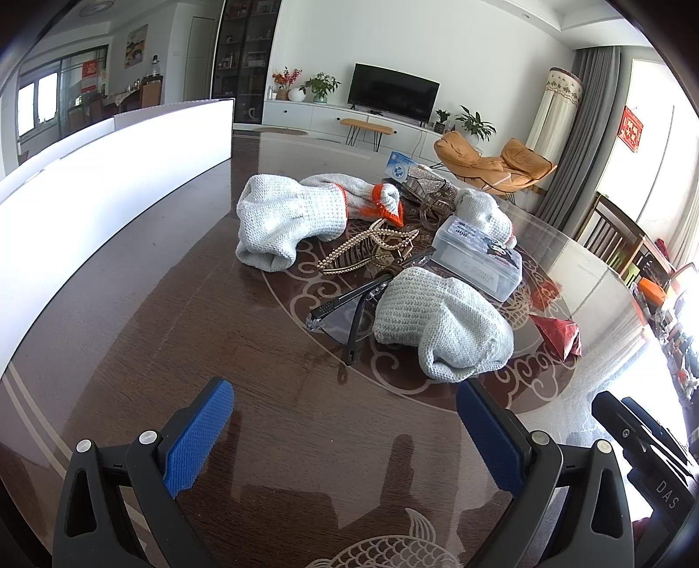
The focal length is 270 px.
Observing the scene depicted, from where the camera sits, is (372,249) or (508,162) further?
(508,162)

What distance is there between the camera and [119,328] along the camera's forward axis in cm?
12.9

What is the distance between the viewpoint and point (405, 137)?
2242 millimetres

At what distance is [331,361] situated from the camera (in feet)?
0.488

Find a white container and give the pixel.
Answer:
[114,174]

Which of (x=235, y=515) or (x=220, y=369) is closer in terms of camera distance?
(x=235, y=515)

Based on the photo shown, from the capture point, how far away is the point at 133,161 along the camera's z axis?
0.175m

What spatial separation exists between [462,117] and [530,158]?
988 millimetres

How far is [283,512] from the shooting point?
0.088m

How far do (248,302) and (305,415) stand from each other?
82mm

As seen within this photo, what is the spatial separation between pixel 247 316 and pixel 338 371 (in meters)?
0.065

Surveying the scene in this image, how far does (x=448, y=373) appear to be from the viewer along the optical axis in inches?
5.39

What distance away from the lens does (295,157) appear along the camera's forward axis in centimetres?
39.1

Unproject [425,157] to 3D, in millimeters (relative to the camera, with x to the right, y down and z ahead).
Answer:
(820, -1445, 2308)

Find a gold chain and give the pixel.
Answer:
(367,251)

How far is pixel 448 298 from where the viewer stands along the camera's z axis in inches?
5.51

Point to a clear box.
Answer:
(478, 258)

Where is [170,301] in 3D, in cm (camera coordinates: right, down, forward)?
(-11.5, -0.1, 15.3)

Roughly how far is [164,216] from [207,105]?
0.541 feet

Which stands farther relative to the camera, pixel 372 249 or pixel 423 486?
pixel 372 249
